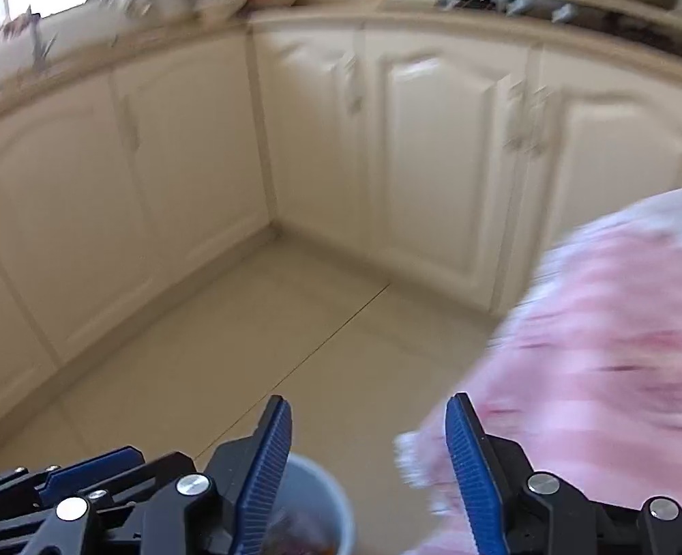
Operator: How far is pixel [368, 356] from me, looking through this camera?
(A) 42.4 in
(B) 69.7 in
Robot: (A) 42.4 in
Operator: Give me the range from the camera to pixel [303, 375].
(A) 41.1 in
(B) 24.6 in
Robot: (A) 41.1 in
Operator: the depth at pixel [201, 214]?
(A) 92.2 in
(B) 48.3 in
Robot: (B) 48.3 in
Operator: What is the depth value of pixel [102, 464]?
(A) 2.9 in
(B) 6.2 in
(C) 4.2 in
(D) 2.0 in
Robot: (B) 6.2 in
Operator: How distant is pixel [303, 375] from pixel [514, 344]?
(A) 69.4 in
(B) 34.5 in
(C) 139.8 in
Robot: (B) 34.5 in
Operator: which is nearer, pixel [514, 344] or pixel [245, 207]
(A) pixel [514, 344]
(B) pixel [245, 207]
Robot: (A) pixel [514, 344]
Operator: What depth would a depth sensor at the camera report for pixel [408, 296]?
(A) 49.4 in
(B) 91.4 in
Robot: (A) 49.4 in
